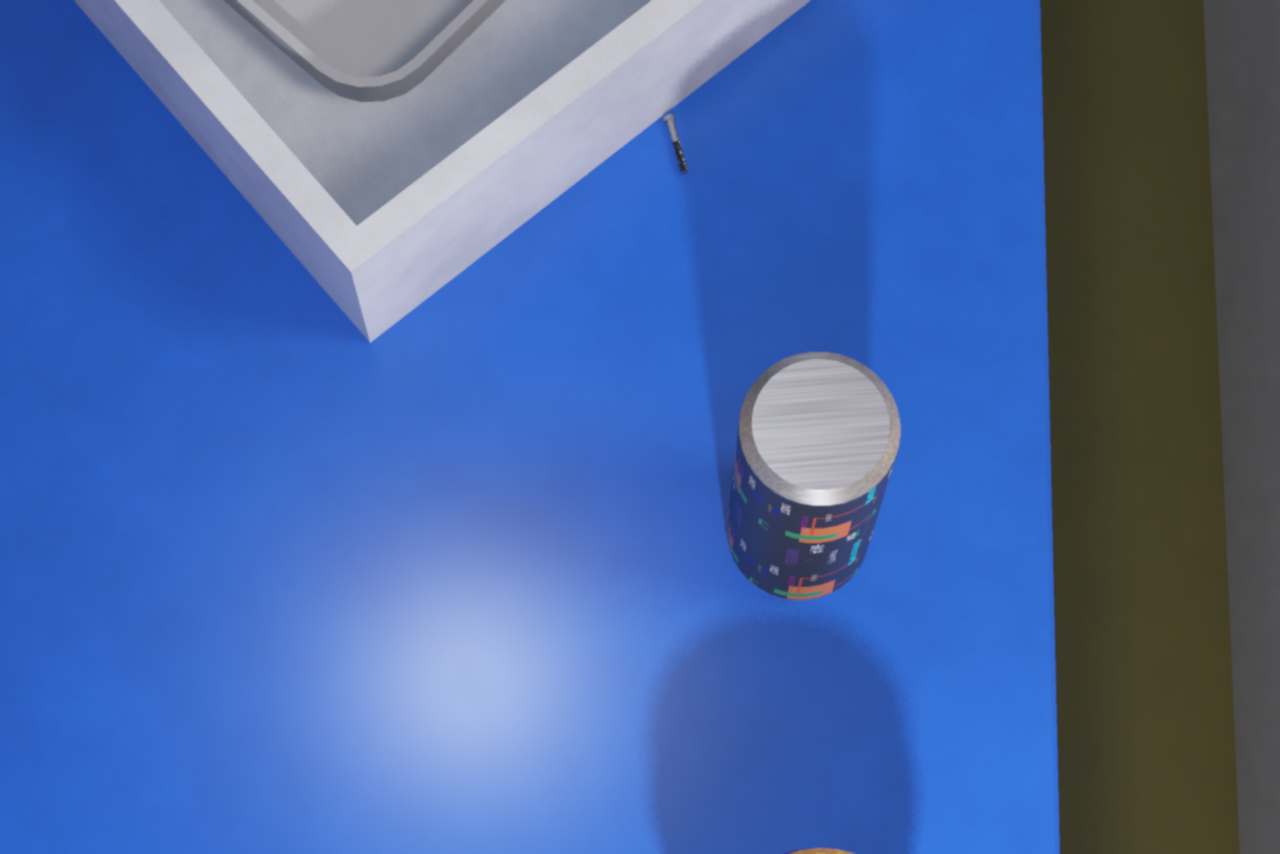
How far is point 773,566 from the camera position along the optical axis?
0.98 metres

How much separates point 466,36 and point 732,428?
0.19 m

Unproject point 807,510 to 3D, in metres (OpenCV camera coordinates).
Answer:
(0.055, 0.027, 0.906)

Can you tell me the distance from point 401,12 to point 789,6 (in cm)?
15.3

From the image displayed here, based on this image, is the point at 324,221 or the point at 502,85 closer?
the point at 324,221

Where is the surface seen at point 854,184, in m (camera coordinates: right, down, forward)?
(0.083, -0.094, 1.074)

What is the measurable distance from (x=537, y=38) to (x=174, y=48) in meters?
0.15

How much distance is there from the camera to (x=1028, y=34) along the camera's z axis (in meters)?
1.09

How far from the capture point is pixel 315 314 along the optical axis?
1.06 m

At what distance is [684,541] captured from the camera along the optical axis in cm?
103.0

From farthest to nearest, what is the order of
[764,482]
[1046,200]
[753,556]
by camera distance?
[1046,200] → [753,556] → [764,482]

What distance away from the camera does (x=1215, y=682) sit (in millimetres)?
1828

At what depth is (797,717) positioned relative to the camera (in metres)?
1.01

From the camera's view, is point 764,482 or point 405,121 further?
point 405,121

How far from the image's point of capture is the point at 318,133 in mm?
1077

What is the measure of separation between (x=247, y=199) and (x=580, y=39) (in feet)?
0.48

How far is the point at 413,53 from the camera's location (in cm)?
108.4

